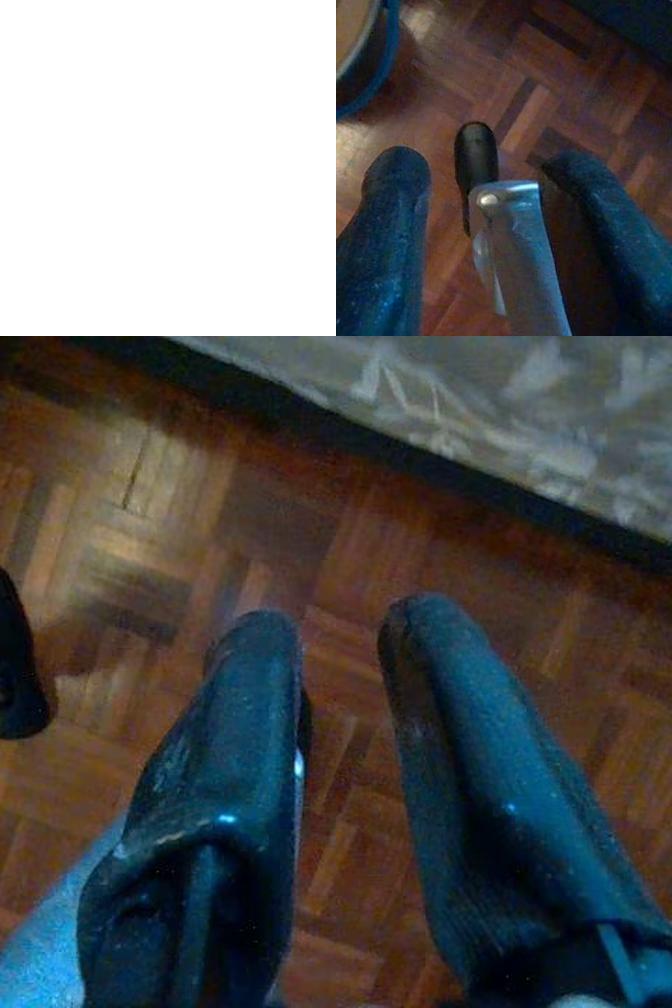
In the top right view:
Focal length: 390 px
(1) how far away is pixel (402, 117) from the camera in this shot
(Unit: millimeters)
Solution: About 630mm.
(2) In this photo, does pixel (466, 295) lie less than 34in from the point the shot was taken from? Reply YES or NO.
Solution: YES.
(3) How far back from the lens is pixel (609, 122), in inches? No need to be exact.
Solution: About 27in.
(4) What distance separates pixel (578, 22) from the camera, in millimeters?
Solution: About 657mm.
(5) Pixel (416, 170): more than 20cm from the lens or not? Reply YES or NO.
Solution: NO.
